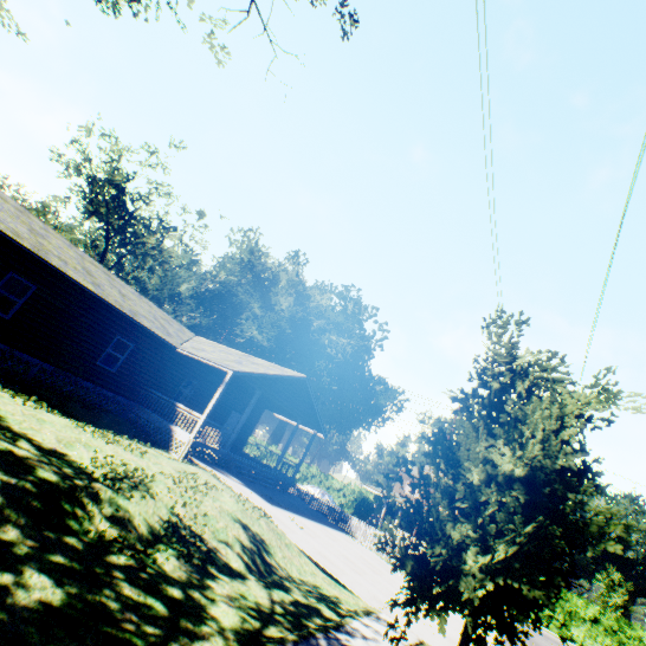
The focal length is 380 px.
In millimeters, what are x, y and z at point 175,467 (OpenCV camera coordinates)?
(-4950, 4937, 13154)

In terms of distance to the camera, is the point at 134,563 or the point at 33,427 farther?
the point at 33,427

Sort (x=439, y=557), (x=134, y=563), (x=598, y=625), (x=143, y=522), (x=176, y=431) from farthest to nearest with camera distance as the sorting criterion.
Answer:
(x=598, y=625) > (x=176, y=431) > (x=143, y=522) > (x=134, y=563) > (x=439, y=557)

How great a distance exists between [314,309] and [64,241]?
5234 centimetres

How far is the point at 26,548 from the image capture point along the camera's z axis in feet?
18.5

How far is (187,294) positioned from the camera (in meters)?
79.6

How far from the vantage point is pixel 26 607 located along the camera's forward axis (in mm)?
4642

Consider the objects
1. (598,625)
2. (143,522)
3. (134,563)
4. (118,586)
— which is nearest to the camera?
(118,586)

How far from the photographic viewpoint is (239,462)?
20.8 metres

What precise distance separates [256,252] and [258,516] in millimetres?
68342

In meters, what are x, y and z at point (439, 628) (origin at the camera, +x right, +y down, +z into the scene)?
(1.51, 3.95, 4.78)

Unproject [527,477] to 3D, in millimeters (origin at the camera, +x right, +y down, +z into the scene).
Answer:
(2954, 2235, 5277)

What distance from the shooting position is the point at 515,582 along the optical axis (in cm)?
458

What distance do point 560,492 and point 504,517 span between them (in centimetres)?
102

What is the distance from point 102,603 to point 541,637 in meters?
30.6

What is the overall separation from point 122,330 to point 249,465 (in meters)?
9.58

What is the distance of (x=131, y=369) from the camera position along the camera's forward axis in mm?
20039

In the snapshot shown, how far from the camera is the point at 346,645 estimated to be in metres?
7.75

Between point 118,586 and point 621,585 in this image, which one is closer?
point 118,586

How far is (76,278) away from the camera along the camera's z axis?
16018mm

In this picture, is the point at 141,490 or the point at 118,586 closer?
the point at 118,586

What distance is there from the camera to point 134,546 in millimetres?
7367

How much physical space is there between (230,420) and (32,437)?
714 inches
